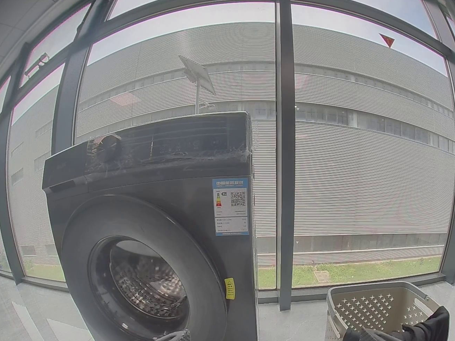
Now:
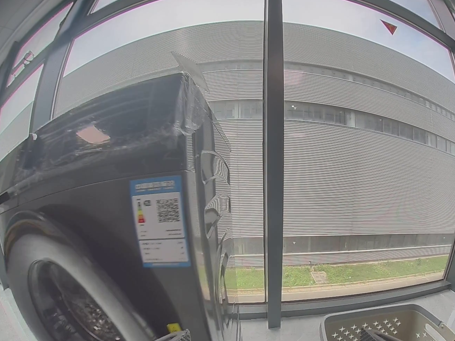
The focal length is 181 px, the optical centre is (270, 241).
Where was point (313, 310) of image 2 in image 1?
[318, 295]
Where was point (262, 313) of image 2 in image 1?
[274, 298]
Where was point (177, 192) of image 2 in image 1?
[244, 188]
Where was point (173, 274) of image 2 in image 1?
[235, 241]
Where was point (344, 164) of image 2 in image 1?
[345, 168]
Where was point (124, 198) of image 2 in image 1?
[206, 189]
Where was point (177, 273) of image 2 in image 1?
[238, 240]
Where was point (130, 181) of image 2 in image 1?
[213, 179]
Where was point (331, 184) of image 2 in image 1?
[334, 185]
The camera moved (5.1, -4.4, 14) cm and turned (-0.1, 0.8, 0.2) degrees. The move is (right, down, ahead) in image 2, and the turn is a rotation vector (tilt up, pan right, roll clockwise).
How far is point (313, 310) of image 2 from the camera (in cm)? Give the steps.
In image 1: (318, 295)
Lens distortion: small
Corrected for the turn = (318, 295) rotated by (0.1, -0.8, -0.2) degrees = (315, 294)
Shift in y = 294 - 310 = -16 px
Pixels from centre = 294 - 241 = 53 px
Depth = (focal length * move down - pixels from centre * move ahead) / shift = (181 * (-4.4) - 53 * 14) / (-16) = (-796.4 - 742) / (-16) = -1538.4 / (-16) = 96.2 cm
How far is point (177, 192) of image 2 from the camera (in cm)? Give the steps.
In image 1: (244, 188)
Lens distortion: too large to triangulate
Depth ≈ 18.3 cm
